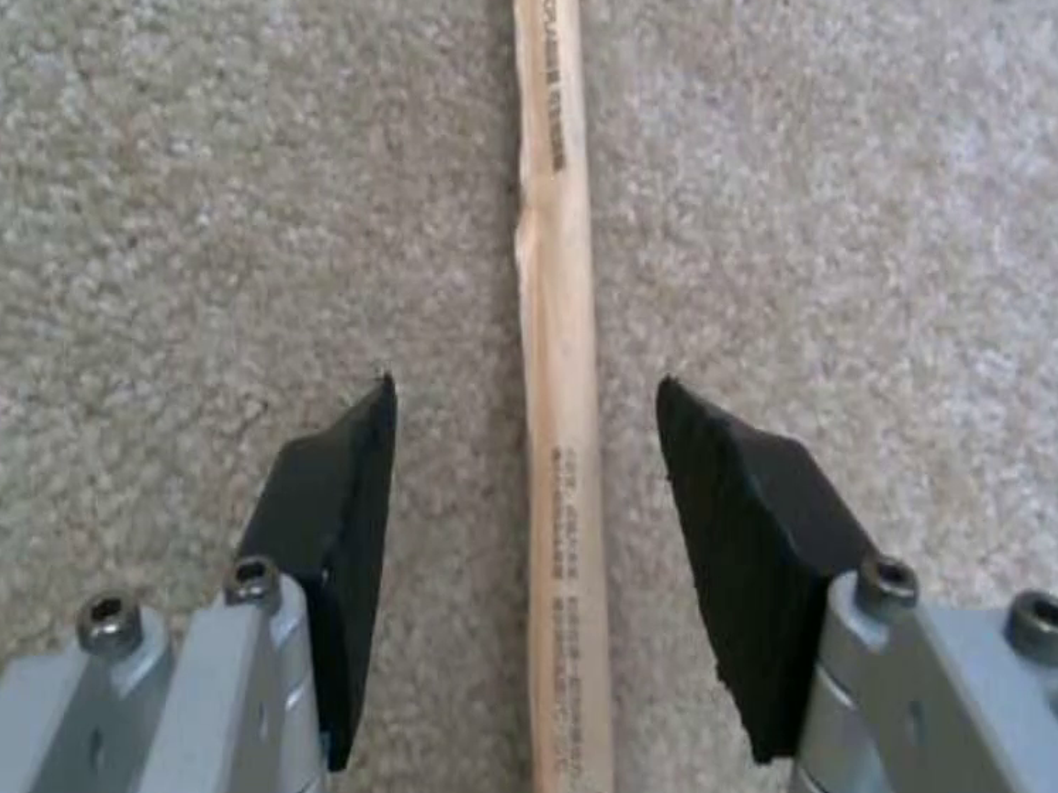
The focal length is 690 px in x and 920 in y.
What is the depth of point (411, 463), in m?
0.142
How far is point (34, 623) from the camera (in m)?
0.119
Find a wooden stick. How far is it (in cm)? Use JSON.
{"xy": [568, 601], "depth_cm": 13.1}
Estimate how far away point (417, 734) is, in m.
0.128
